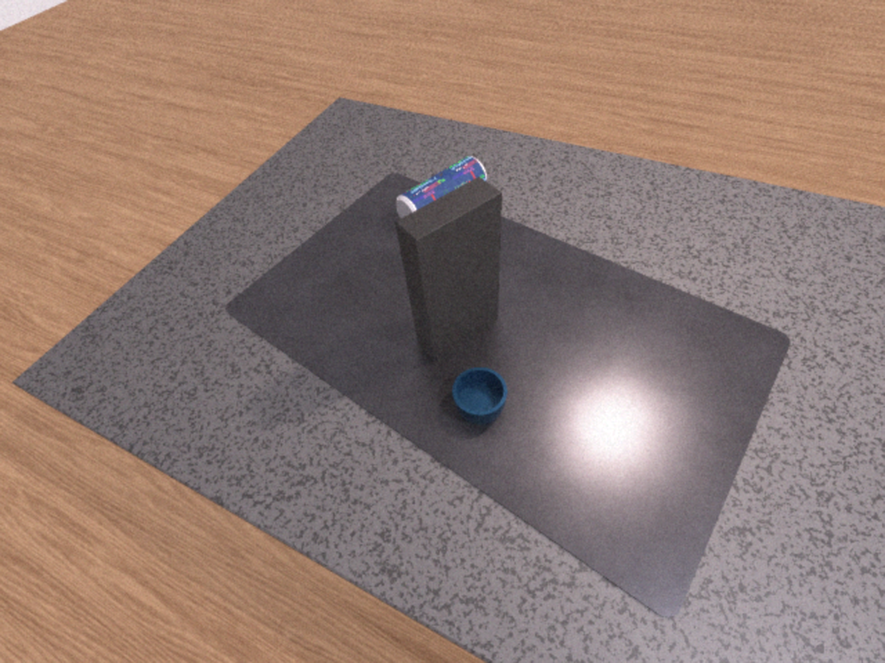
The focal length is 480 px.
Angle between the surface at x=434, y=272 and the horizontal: 90°
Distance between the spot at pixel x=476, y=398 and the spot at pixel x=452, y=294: 4.5 in
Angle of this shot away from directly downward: 37°
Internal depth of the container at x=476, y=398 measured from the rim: 0.9 in
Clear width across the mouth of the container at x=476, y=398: 1.9 in
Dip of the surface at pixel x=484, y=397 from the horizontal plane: 0°
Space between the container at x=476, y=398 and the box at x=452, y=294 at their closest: 1.8 in
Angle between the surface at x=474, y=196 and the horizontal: 1°
